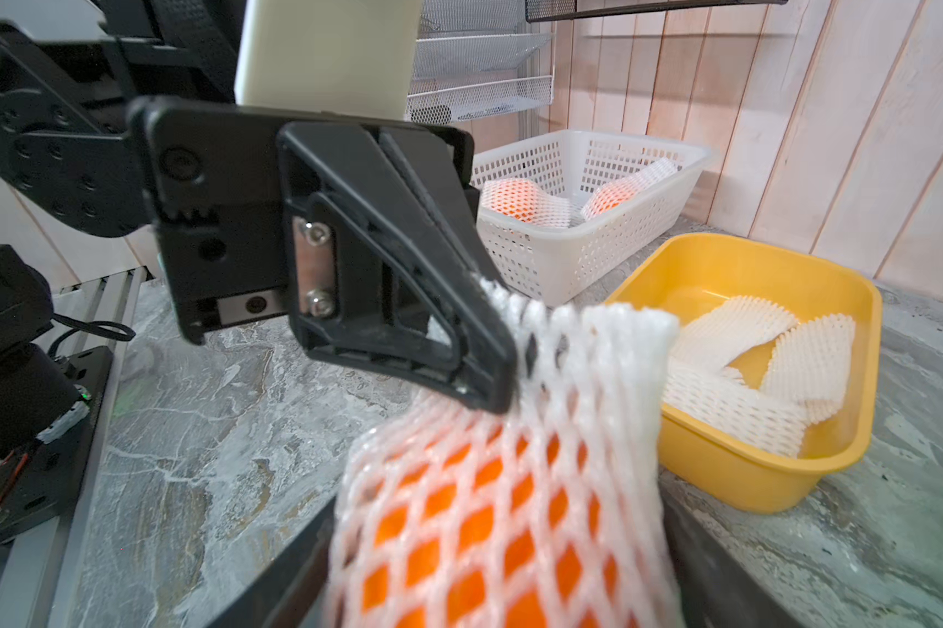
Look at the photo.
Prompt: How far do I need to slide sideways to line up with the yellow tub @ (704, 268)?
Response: 21.0 centimeters right or so.

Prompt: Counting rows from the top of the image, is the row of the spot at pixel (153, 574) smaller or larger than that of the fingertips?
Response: The row number is larger for the spot at pixel (153, 574).

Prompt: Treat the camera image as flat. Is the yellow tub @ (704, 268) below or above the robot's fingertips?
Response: The yellow tub @ (704, 268) appears above the robot's fingertips in the camera image.

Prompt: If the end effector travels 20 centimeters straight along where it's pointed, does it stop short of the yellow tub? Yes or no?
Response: yes

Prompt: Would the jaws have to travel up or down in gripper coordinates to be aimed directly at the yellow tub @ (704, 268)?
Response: You'd move down.

